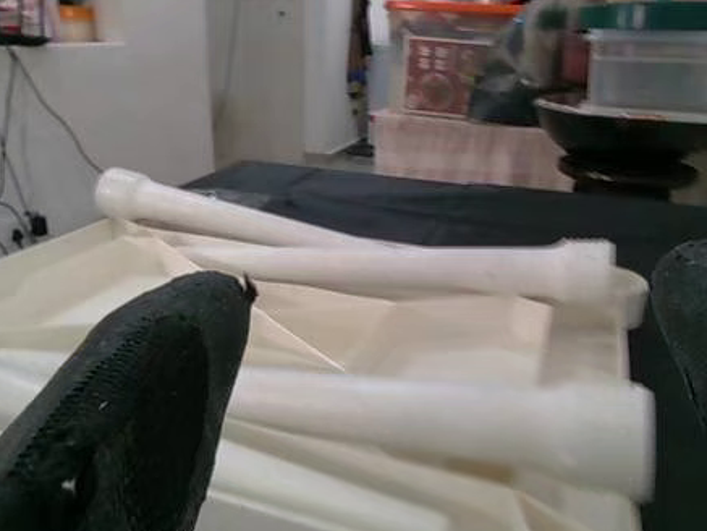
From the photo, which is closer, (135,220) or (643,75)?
(135,220)

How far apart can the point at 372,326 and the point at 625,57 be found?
79.6cm

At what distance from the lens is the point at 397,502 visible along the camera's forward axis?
0.28 metres

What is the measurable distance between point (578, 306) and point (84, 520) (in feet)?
1.41

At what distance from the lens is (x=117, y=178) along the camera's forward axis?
63.2 centimetres

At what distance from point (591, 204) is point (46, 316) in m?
0.66

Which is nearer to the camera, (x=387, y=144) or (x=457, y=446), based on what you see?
(x=457, y=446)

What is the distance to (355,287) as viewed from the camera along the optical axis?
0.53 m

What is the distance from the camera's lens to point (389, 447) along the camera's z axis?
29.2 centimetres

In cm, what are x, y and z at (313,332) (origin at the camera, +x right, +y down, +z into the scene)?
(-2.8, 4.7, 47.3)

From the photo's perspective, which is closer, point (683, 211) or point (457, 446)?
point (457, 446)

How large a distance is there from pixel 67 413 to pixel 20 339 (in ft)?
1.34

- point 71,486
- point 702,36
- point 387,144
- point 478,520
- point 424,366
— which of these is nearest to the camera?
point 71,486

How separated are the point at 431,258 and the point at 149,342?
1.423 ft

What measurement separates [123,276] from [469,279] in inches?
11.31

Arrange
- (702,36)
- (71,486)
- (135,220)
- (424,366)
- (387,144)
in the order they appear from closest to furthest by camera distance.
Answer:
(71,486) → (424,366) → (135,220) → (702,36) → (387,144)

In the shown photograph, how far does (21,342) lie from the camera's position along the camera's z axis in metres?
0.43

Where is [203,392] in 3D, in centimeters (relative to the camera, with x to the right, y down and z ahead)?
(-1.9, 1.6, 8.6)

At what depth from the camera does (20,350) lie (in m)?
0.43

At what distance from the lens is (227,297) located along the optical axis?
3.75 inches

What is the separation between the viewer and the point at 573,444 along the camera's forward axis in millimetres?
259

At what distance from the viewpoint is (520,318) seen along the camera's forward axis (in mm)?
483

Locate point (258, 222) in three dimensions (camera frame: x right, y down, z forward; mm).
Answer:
(-85, -39, 593)
